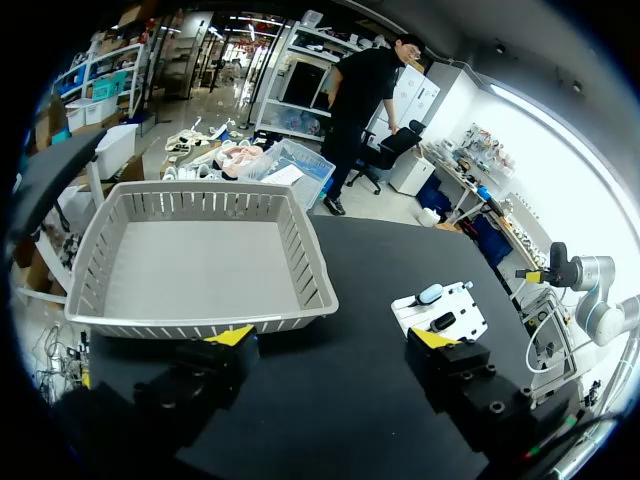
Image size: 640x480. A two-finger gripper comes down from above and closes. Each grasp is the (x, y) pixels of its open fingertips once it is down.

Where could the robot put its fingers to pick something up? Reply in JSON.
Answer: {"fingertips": [[421, 288], [432, 308]]}

